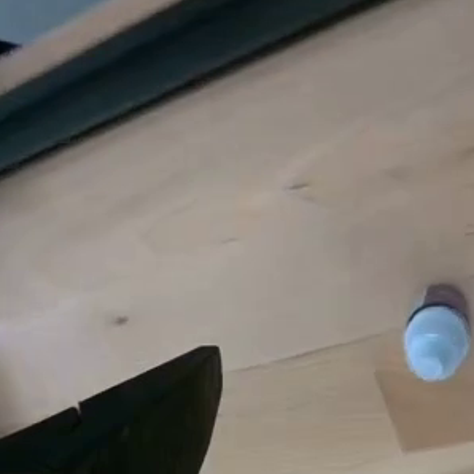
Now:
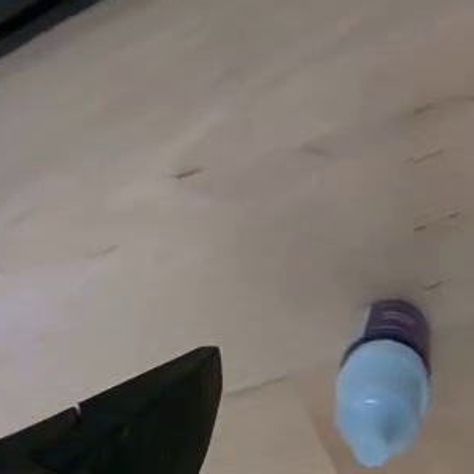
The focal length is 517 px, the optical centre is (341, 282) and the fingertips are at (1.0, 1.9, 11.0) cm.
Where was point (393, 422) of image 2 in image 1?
[446, 354]
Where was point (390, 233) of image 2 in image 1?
[446, 235]
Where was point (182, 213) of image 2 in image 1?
[292, 215]
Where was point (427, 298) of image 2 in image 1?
[470, 284]
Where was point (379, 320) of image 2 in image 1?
[434, 295]
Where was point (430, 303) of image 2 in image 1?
[472, 288]
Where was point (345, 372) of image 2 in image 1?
[410, 326]
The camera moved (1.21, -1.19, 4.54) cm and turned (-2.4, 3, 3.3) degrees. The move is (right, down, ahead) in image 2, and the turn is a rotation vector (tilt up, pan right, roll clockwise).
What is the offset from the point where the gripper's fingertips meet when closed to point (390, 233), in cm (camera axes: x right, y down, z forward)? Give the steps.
Match in image 1: (446, 235)
Lens distortion: small
Without the rotation = (446, 235) rotated by (2.4, -3, -3.3) degrees = (415, 208)
Disparity in x = 415 - 390 = 25 px
Pixels from centre = 415 - 341 = 74 px
Depth = (focal length × move right - pixels from centre × move ahead) / disparity = (517 × 1.21 - 74 × 4.54) / 25 = (625.57 - 335.96) / 25 = 289.61 / 25 = 11.6 cm
Right of the camera = (x - centre x) × depth / focal length = (390 - 341) × 11.6 / 517 = 1.1 cm
Down from the camera = (y - centre y) × depth / focal length = (233 - 282) × 11.6 / 517 = -1.1 cm
From the fingertips = (right, down, depth) - fingertips = (1.1, -1.1, 11.6) - (1.0, 1.9, 11.0) = (0.1, -3.0, 0.6) cm
Between the fingers? no
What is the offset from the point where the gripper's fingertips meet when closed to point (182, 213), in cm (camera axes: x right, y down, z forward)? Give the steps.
Match in image 1: (292, 215)
Lens distortion: small
Without the rotation = (292, 215) rotated by (2.4, -3, -3.3) degrees = (260, 196)
Disparity in x = 260 - 182 = 78 px
Pixels from centre = 260 - 341 = -81 px
Depth = (focal length × move right - pixels from centre × move ahead) / disparity = (517 × 1.21 - (-81) × 4.54) / 78 = (625.57 - (-367.74)) / 78 = 993.31 / 78 = 12.7 cm
Right of the camera = (x - centre x) × depth / focal length = (182 - 341) × 12.7 / 517 = -3.9 cm
Down from the camera = (y - centre y) × depth / focal length = (213 - 282) × 12.7 / 517 = -1.7 cm
From the fingertips = (right, down, depth) - fingertips = (-3.9, -1.7, 12.7) - (1.0, 1.9, 11.0) = (-4.9, -3.6, 1.7) cm
Between the fingers? no
